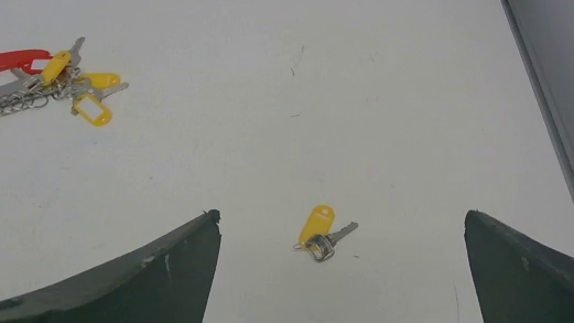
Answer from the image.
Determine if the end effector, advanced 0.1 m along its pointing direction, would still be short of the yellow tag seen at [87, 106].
yes
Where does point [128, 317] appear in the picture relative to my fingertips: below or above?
below
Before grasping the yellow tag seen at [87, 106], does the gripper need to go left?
yes
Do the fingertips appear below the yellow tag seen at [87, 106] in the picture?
yes
